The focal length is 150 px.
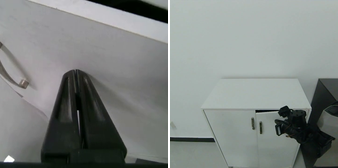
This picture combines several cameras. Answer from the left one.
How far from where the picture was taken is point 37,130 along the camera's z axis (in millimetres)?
851

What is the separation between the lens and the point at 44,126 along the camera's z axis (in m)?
0.867

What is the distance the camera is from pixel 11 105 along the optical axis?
2.931ft

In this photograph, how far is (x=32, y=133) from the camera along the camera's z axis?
0.846 m

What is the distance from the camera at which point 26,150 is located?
32.23 inches

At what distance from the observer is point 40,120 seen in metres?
0.871

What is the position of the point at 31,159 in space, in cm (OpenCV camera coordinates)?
(-28.4, 41.2, 80.5)

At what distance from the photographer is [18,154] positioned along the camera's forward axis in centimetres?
81.0

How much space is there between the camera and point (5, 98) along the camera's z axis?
2.976ft

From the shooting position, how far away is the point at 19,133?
0.844 meters
